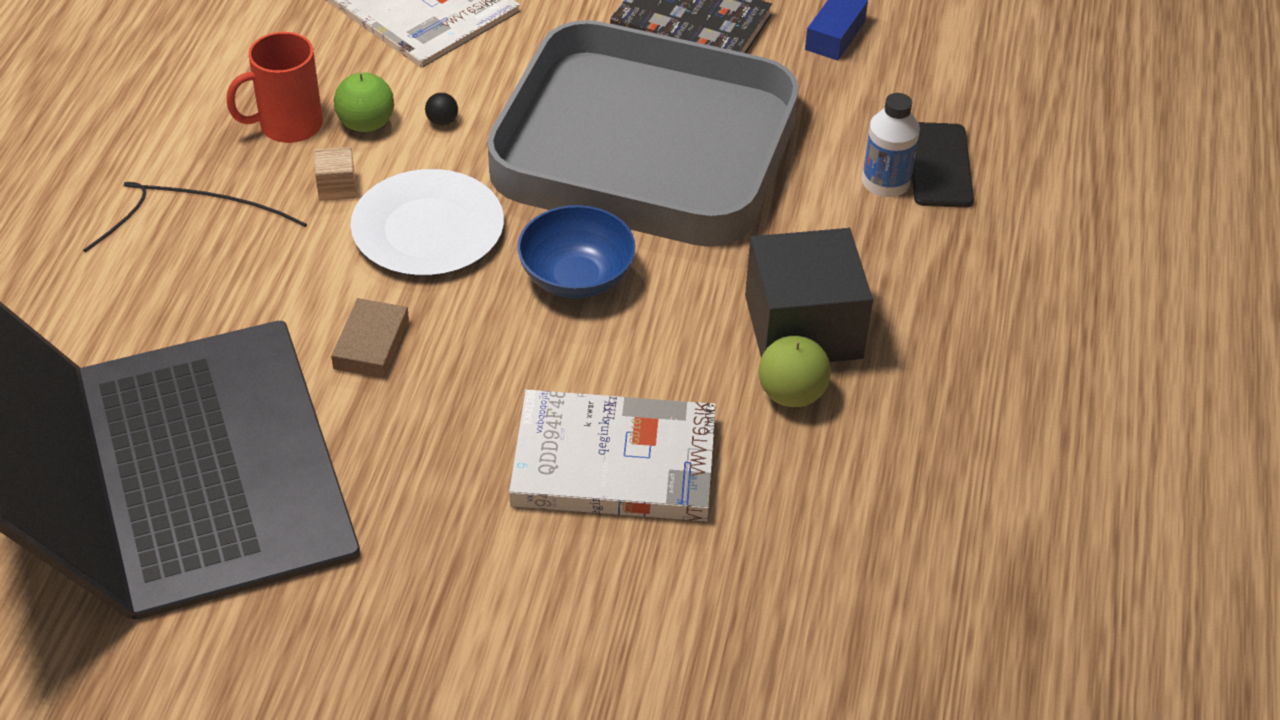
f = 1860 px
how far away is the phone seen at (942, 166) from the camera in this shot
A: 11.1 feet B: 7.2 feet
B
what depth is the book seen at (698, 20) at
A: 3.2 feet B: 11.8 feet C: 5.0 feet D: 7.7 feet
D
How far does the tray seen at (645, 131) lie from the point of view of this shot?
A: 3.6 feet B: 14.8 feet C: 7.3 feet
C
between the point at (1167, 636) and the bowl seen at (576, 250) which is further from camera
A: the bowl seen at (576, 250) B: the point at (1167, 636)
A
How far does the camera sit from the point at (661, 419)?
A: 4.3 feet B: 6.2 feet
B
